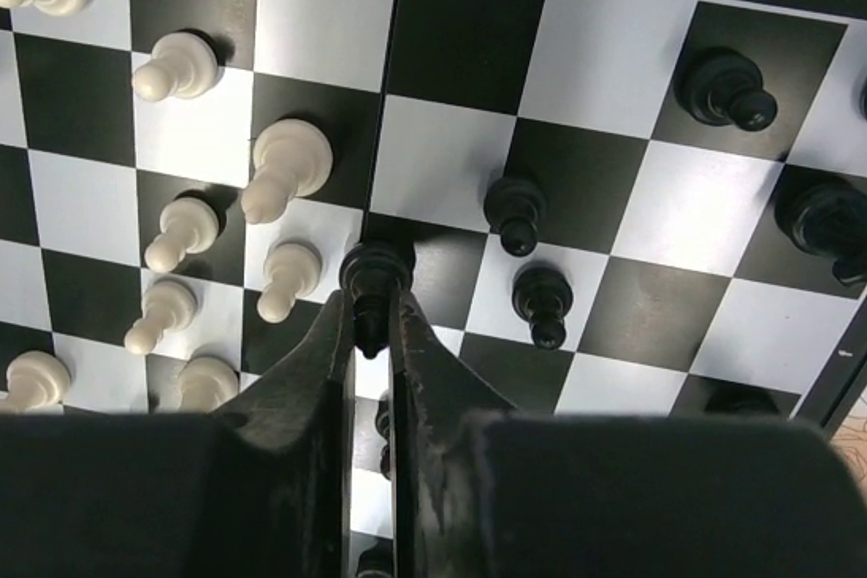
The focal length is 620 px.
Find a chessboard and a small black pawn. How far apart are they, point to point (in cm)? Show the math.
Chessboard: at (471, 35), depth ~ 14.1 cm
Small black pawn: at (541, 292), depth ~ 16.0 cm
Difference in the image plane ~ 6.4 cm
Depth difference = 16.0 - 14.1 = 1.9 cm
Distance = sqrt(difference in the image plane**2 + depth difference**2) = sqrt(6.4**2 + 1.9**2) = 6.7 cm
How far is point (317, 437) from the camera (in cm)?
8.0
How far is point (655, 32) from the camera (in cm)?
13.5
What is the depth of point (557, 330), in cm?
14.7
